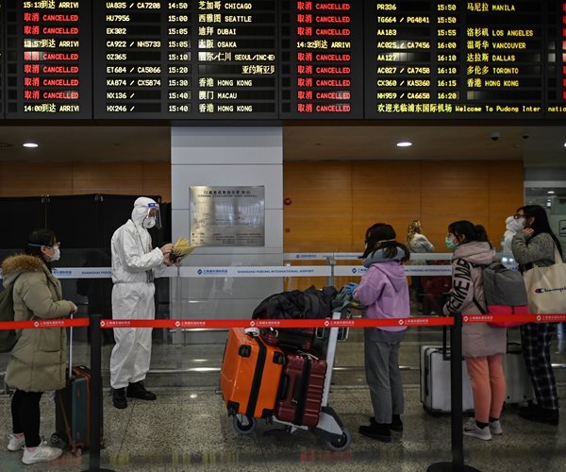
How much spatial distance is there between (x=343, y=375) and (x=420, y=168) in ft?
20.1

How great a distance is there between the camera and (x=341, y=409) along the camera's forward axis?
4215 millimetres

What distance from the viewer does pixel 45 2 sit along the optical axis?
539 centimetres

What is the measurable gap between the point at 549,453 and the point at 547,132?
517 cm

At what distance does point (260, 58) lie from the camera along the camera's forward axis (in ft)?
18.2

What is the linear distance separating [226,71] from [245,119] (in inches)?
20.6

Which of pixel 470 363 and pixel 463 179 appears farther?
pixel 463 179

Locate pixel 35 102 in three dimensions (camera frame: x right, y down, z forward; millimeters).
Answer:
(-2523, -1360, 5473)

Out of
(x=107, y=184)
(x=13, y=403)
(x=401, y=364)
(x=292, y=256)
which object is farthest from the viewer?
(x=107, y=184)

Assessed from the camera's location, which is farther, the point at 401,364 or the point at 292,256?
the point at 292,256

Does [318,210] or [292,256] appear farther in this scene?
[318,210]

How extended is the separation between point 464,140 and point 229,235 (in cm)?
395

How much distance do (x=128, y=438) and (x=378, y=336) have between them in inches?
71.3

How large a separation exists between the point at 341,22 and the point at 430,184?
17.5 feet

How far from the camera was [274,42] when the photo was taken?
18.2 feet

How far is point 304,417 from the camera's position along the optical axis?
3318 millimetres

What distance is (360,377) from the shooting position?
16.6 ft

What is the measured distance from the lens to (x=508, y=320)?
11.2 feet

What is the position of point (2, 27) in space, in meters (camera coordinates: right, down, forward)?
(-2.81, -2.09, 5.39)

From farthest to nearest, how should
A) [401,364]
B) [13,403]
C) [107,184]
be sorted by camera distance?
[107,184] → [401,364] → [13,403]

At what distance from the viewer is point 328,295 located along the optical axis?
362 centimetres

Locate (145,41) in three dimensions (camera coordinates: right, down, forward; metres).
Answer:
(-1.40, -1.99, 5.48)

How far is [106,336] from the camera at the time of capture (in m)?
6.12
